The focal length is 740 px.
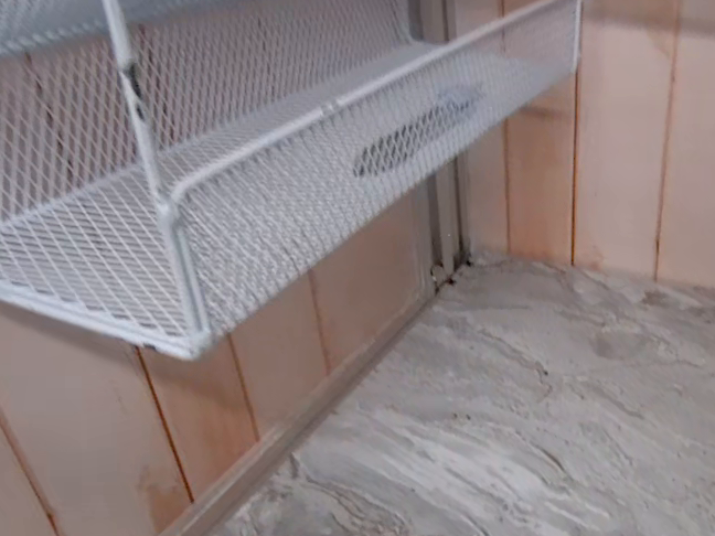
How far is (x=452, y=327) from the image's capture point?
484 mm

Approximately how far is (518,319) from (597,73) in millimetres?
170

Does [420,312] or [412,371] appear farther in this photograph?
[420,312]

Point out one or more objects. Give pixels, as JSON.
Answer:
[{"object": "white wire mesh rack", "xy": [150, 50]}]

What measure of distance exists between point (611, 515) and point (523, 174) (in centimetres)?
30.3

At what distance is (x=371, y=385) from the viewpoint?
444mm

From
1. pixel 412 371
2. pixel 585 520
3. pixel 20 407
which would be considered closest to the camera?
pixel 585 520

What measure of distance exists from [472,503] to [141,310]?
0.565 feet

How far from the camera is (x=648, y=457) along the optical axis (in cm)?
35.2

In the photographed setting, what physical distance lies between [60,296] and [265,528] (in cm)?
14.7

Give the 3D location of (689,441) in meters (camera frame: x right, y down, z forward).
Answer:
(0.170, 0.084, 0.355)

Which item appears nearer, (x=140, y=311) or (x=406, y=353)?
(x=140, y=311)

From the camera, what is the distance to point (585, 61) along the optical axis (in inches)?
20.07

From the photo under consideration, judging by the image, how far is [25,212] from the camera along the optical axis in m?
0.316

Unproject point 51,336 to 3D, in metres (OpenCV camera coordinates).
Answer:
(-0.122, 0.031, 0.369)

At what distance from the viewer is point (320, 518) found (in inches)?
14.16

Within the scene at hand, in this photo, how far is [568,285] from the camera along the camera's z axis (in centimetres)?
50.7

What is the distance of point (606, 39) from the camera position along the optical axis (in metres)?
0.496
